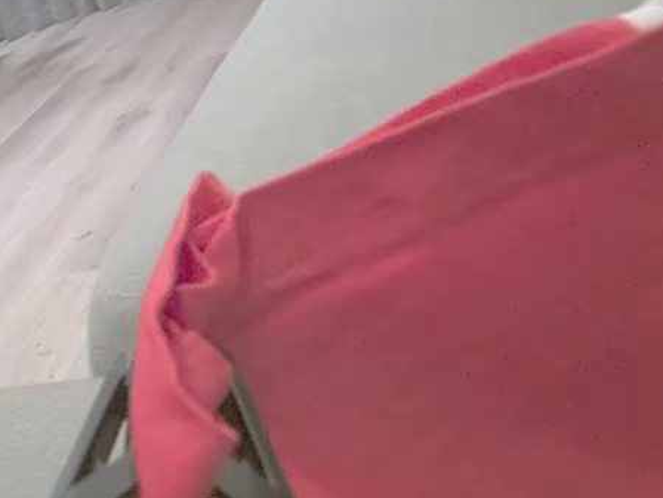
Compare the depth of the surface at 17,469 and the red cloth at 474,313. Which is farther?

the surface at 17,469

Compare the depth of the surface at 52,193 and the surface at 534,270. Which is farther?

the surface at 52,193

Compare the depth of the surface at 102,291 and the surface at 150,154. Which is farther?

the surface at 150,154

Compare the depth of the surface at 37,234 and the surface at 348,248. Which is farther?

the surface at 37,234

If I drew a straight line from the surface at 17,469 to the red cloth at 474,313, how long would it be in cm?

27cm

